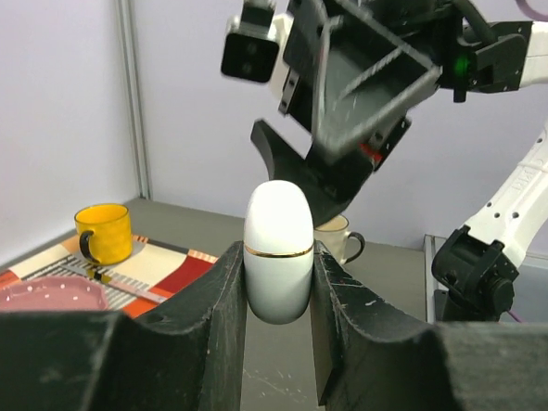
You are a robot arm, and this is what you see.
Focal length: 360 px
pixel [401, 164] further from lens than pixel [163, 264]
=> yep
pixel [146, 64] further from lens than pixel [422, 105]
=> yep
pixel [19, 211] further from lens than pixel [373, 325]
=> yep
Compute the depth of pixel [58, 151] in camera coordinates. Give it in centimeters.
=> approximately 74.3 cm
